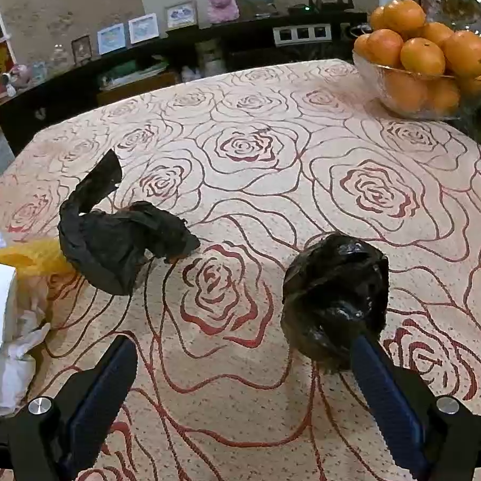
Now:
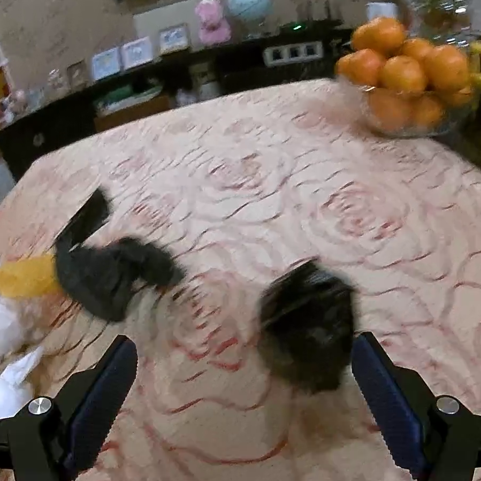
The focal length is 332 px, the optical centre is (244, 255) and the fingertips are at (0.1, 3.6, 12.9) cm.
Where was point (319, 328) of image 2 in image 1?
[349, 303]
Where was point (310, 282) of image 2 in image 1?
[340, 254]
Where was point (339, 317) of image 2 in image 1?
[371, 292]
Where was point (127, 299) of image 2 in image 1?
[135, 271]
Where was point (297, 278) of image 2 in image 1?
[326, 250]
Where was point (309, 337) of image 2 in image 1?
[339, 313]
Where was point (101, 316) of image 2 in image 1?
[106, 289]
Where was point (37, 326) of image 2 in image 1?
[39, 298]
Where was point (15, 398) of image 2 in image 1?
[17, 371]
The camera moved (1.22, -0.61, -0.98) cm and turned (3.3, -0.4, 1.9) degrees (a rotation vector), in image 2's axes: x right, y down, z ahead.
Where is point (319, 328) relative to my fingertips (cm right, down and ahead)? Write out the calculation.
Same point in image 1: (349, 303)
Lens distortion: small
Corrected for the turn = (349, 303) rotated by (-3.3, 0.4, -1.9) degrees = (354, 319)
Shift in x = 354 - 319 = 35 px
Pixels from centre = 354 - 244 = 110 px
Depth = (focal length * move right - pixels from centre * move ahead) / shift = (332 * 1.22 - 110 * (-0.98)) / 35 = (405.04 - (-107.8)) / 35 = 512.84 / 35 = 14.7 cm
Right of the camera ≈ 3.5 cm
Down from the camera ≈ 3.4 cm
Offset = (right, down, depth) - fingertips = (3.5, 3.4, 14.7) - (0.1, 3.6, 12.9) = (3.4, -0.2, 1.8) cm
Between the fingers? no
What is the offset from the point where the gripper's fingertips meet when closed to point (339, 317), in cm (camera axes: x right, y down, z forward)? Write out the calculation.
Same point in image 1: (371, 292)
Lens distortion: too large to triangulate
Estimated depth ≈ 13.9 cm
Right of the camera ≈ 4.2 cm
Down from the camera ≈ 2.7 cm
Offset = (right, down, depth) - fingertips = (4.2, 2.7, 13.9) - (0.1, 3.6, 12.9) = (4.1, -0.9, 1.0) cm
Between the fingers? maybe
